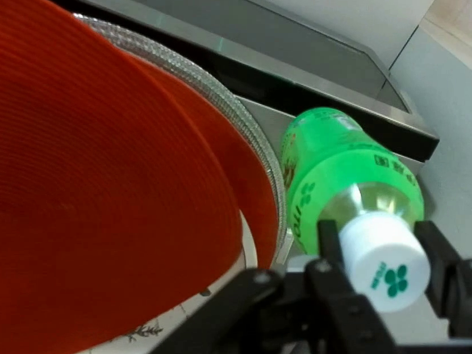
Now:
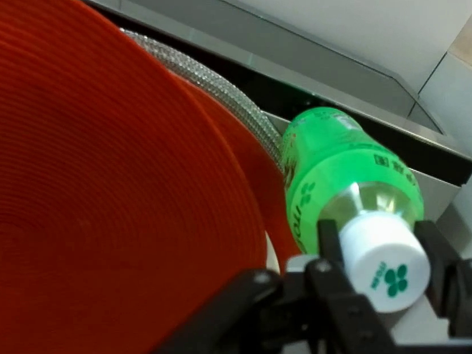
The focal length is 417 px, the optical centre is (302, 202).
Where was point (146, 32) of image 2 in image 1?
[118, 21]
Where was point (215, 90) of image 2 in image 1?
[188, 76]
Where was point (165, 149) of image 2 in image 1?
[142, 139]
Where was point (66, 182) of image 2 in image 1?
[49, 170]
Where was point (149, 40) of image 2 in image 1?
[122, 29]
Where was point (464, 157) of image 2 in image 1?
[429, 136]
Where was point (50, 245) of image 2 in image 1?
[37, 228]
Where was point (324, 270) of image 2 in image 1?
on the gripper
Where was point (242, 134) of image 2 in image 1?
[216, 118]
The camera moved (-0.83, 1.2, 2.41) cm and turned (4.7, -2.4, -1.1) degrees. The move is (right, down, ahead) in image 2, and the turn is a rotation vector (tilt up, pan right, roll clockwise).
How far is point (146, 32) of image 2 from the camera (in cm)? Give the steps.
Same point in image 1: (118, 21)
Lens distortion: small
Without the rotation = (118, 21) rotated by (-4.7, 2.4, 1.1) degrees = (147, 60)
Shift in y = 60 - 32 = 28 px
Pixels from centre = 60 - 202 = -142 px
Depth = (focal length * move down - pixels from centre * move ahead) / shift = (417 * 1.2 - (-142) * 2.41) / 28 = (500.4 - (-342.22)) / 28 = 842.62 / 28 = 30.1 cm
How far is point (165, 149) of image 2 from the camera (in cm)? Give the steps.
Same point in image 1: (142, 139)
Lens distortion: small
Without the rotation = (142, 139) rotated by (-4.7, 2.4, 1.1) degrees = (164, 171)
Shift in y = 171 - 149 = 22 px
Pixels from centre = 171 - 202 = -31 px
Depth = (focal length * move down - pixels from centre * move ahead) / shift = (417 * 1.2 - (-31) * 2.41) / 22 = (500.4 - (-74.71)) / 22 = 575.11 / 22 = 26.1 cm
